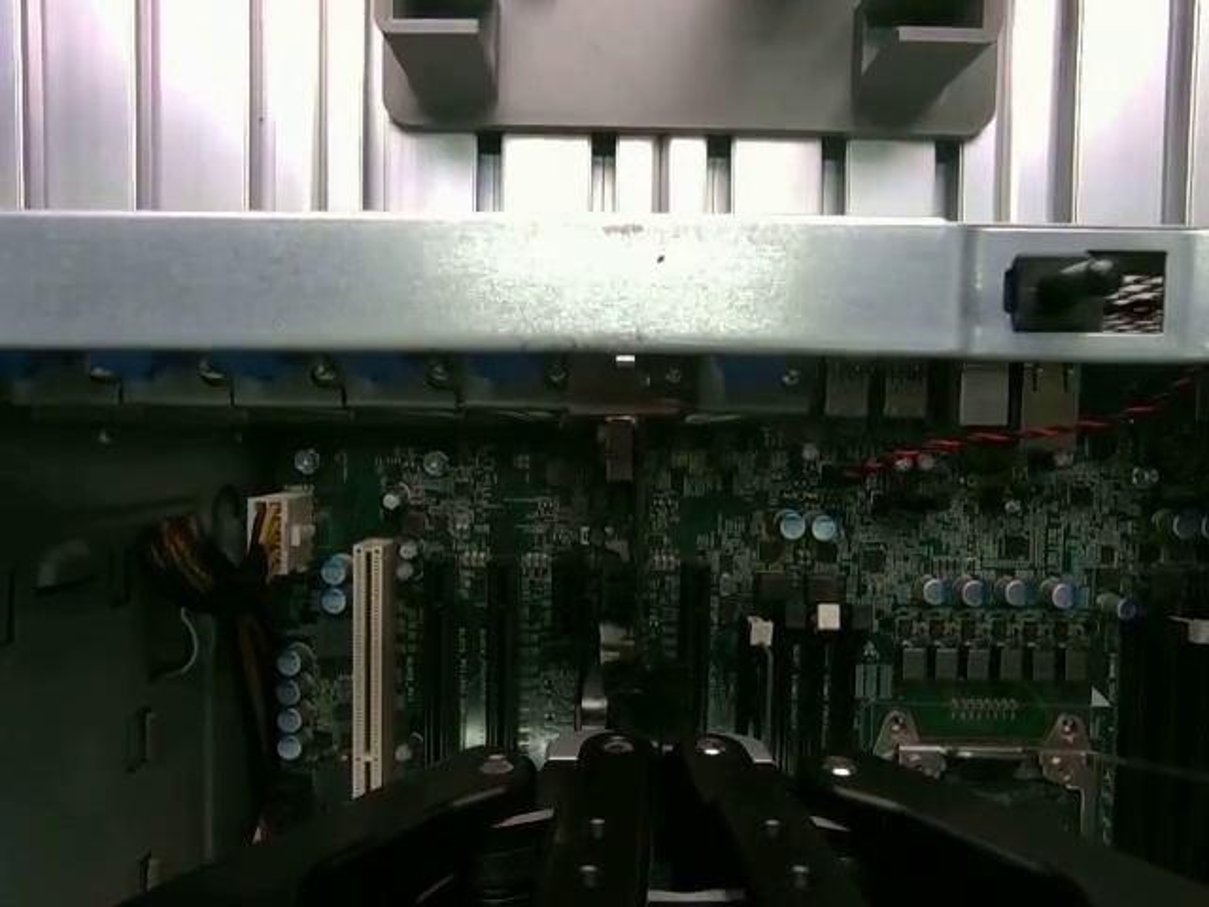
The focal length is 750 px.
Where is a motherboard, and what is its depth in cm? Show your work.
Position in the image: (903, 584)
Endpoints: (276, 604), (1157, 604)
Apparent span = 1157 - 276 = 881 px
Actual span ≈ 28.6 cm
Distance from the camera = focal length * actual span / apparent span = 750 * 28.6 / 881 = 24.3 cm
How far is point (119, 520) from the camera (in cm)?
17.4
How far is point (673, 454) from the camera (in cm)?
23.9
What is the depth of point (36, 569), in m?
0.149
